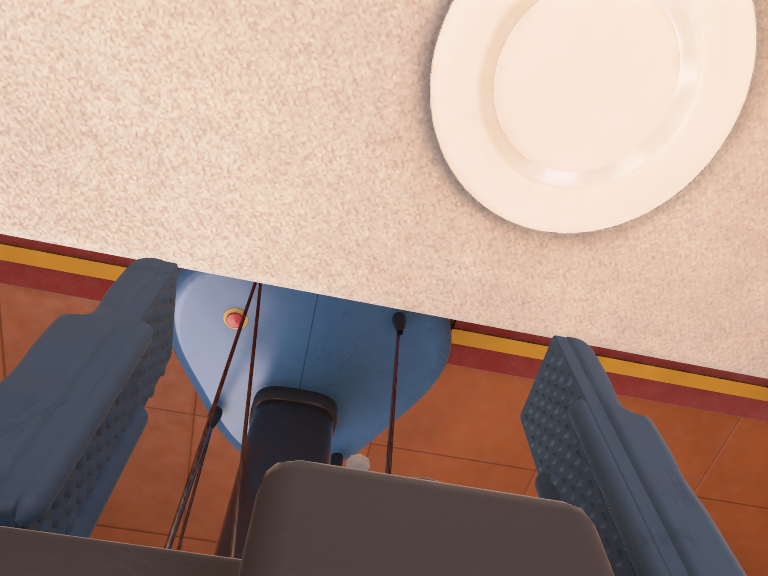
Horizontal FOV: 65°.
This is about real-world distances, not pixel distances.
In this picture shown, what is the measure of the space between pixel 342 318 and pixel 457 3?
30.29 inches

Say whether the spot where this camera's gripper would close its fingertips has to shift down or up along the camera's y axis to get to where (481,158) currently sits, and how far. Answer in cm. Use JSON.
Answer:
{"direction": "up", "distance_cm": 12.6}

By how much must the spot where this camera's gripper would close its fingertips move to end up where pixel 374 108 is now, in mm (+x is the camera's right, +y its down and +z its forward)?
(-2, -167, 357)

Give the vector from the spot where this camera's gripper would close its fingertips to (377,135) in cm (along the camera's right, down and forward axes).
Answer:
(0.0, -14.7, 36.7)

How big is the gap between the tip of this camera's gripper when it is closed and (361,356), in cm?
105.8

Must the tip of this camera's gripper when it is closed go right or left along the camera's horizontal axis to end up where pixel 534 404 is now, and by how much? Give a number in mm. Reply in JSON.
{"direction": "right", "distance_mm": 46}

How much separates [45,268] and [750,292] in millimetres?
1387

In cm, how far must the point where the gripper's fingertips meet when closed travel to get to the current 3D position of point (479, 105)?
39.0

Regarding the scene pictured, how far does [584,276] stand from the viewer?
591 millimetres

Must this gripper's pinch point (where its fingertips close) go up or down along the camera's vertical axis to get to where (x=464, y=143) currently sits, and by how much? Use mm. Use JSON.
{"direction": "up", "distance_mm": 137}

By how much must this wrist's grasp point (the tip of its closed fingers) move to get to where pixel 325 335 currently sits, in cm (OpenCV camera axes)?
(-10.8, 7.8, 102.7)

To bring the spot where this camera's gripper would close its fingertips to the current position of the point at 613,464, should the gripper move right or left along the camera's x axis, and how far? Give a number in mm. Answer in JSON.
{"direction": "right", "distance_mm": 50}

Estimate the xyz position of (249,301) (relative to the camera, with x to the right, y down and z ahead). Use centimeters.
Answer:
(-22.3, 2.2, 100.4)

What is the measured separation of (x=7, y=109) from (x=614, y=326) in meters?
0.59

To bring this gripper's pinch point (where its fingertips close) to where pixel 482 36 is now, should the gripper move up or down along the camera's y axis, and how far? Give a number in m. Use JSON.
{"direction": "up", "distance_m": 0.212}

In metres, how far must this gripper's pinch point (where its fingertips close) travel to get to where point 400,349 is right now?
1.05

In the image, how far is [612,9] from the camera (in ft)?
1.56

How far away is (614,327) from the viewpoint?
61.8 centimetres

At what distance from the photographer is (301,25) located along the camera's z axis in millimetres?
484

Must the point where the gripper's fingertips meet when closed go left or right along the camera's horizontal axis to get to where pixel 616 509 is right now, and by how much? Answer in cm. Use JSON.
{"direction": "right", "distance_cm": 4.7}
